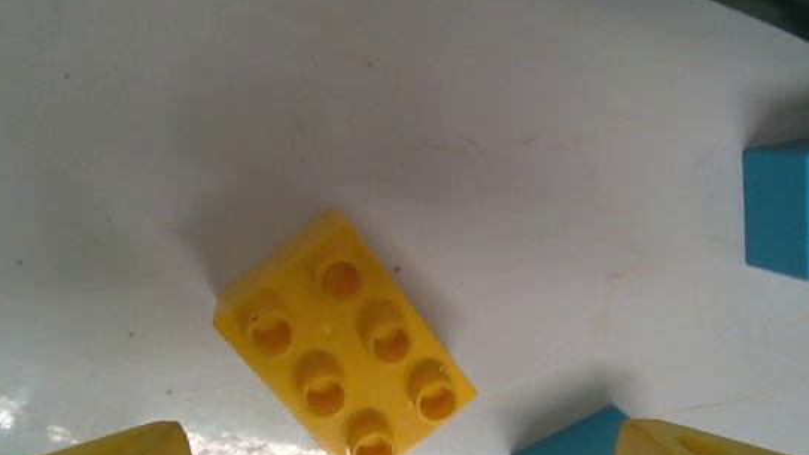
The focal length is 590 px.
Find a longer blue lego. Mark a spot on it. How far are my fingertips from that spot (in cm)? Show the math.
Where the fingertips would meet: at (402, 451), depth ≈ 9.4 cm
Longer blue lego: at (806, 206), depth ≈ 13.6 cm
Forward = object depth - fingertip depth = 13.6 - 9.4 = 4.2 cm
Right of the fingertips ≈ 9.6 cm
Down from the fingertips ≈ -4.1 cm
Distance = sqrt(forward^2 + right^2 + down^2) = sqrt(4.2^2 + 9.6^2 + (-4.1)^2) = 11.3 cm
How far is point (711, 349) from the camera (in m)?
0.16
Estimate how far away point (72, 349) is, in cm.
12.1
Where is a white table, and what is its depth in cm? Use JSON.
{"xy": [139, 55], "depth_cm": 11.5}
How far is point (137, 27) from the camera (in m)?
0.11
